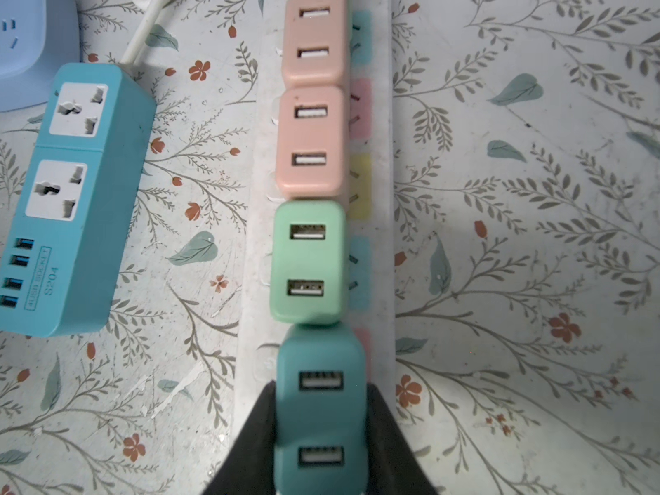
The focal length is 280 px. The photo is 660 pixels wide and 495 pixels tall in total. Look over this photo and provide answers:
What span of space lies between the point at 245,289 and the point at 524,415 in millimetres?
158

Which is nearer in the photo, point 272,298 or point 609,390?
point 272,298

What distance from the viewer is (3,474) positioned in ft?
0.554

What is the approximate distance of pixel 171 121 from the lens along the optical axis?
19.5cm

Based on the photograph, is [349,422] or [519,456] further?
[519,456]

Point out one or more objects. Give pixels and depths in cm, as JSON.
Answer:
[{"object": "teal two-port plug", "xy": [321, 411], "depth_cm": 7.7}, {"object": "white power strip", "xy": [251, 275], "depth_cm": 14.3}]

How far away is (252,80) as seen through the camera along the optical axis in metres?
0.194

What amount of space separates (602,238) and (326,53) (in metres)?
0.174

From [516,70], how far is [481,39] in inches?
1.19

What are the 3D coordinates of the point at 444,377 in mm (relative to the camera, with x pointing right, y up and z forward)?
(62, -67, 156)

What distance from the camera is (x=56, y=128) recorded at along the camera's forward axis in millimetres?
167

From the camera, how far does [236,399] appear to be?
0.136 meters

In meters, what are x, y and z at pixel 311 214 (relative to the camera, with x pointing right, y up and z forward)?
(-0.007, 0.011, 0.097)

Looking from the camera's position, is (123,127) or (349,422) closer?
(349,422)

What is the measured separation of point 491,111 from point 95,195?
24.6 centimetres

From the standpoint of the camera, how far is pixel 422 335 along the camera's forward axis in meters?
0.160

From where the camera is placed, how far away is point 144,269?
18.0 cm

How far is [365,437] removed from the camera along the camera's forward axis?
7.9cm
